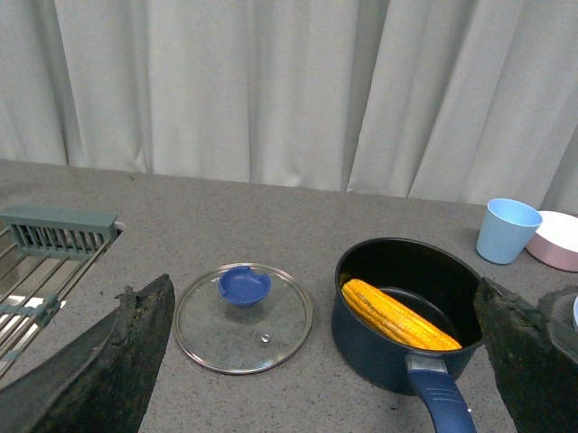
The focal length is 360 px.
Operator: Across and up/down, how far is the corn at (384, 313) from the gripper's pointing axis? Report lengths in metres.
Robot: 0.088 right; 0.199 down
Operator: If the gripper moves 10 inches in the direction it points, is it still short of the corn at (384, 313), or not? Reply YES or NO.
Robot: NO
